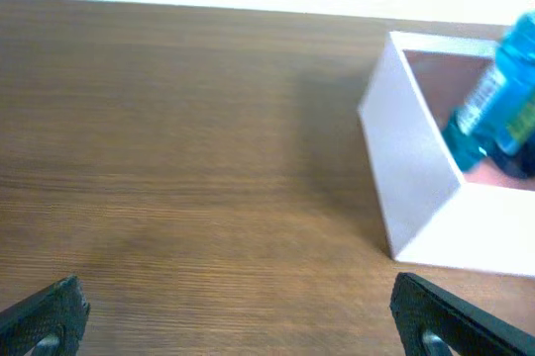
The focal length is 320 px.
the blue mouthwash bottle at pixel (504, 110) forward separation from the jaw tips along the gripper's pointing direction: 18.5 centimetres
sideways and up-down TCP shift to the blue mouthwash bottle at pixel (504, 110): 21.1 centimetres to the right and 0.9 centimetres up
